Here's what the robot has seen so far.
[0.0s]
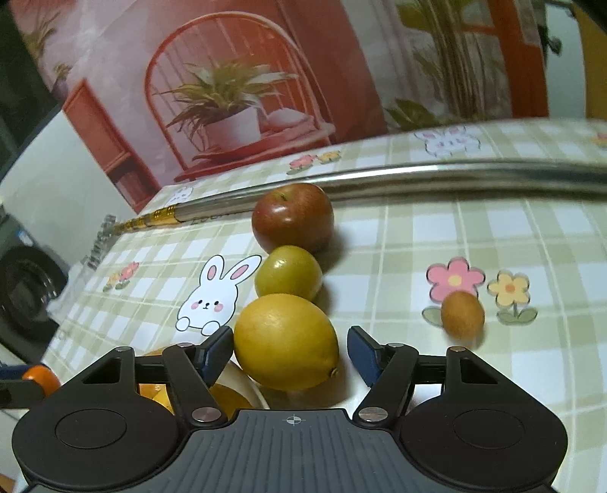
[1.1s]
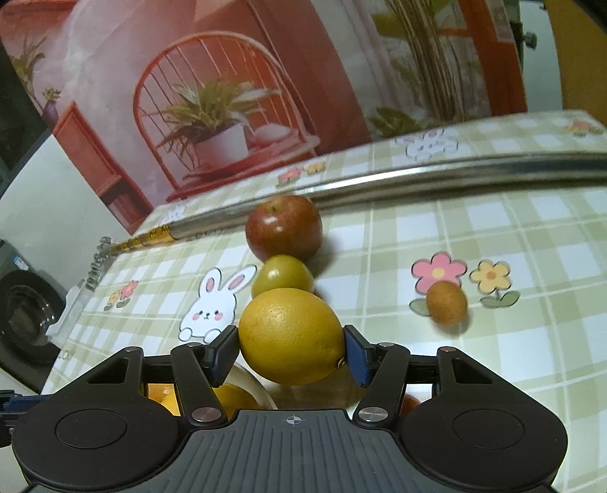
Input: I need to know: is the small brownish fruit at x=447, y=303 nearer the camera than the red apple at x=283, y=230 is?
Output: Yes.
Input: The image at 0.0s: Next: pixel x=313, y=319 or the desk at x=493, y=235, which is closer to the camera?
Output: Pixel x=313, y=319.
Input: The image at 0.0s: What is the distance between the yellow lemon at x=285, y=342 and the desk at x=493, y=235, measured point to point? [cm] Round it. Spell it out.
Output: Seventeen centimetres.
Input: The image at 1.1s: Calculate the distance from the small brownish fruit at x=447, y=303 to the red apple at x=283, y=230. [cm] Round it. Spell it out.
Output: Thirteen centimetres.
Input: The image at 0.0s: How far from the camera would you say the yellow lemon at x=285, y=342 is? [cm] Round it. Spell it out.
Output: Twelve centimetres.
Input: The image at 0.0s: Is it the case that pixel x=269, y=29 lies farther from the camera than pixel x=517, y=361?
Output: Yes.
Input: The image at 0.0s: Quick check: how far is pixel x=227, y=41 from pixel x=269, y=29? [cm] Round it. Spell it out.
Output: Nine centimetres.
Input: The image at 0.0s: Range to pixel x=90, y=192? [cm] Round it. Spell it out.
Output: One hundred twelve centimetres.
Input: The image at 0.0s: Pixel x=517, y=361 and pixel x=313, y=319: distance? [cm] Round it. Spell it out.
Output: Twelve centimetres.
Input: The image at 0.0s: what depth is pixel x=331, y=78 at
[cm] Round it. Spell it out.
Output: Forty-seven centimetres.
